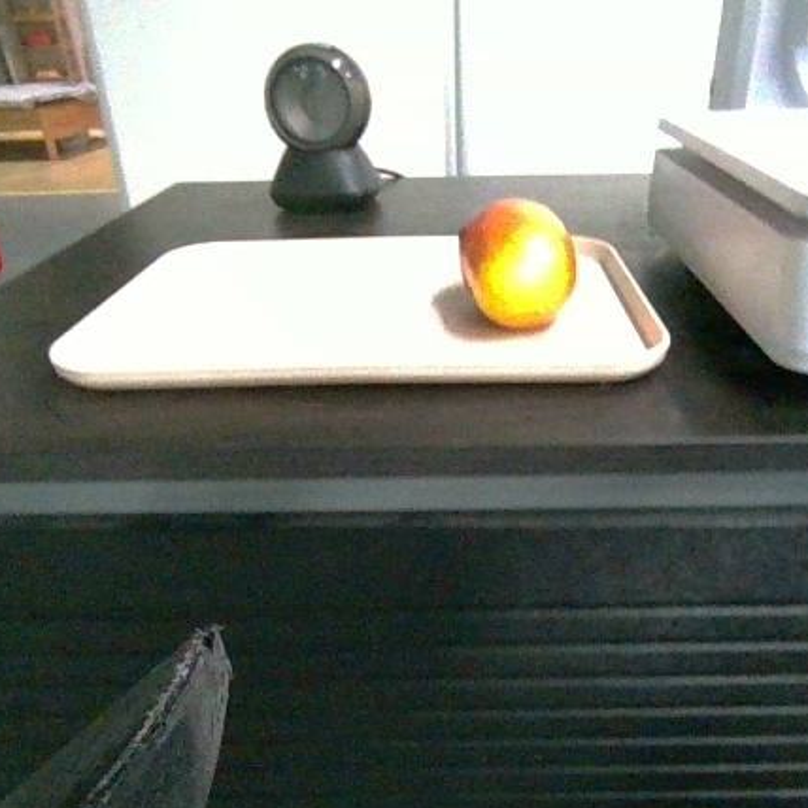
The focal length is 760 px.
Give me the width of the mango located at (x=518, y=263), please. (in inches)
The width across the mango located at (x=518, y=263) works out to 2.4 inches.
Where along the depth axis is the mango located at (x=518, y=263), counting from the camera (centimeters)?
The distance from the camera to the mango located at (x=518, y=263) is 38.0 centimeters.
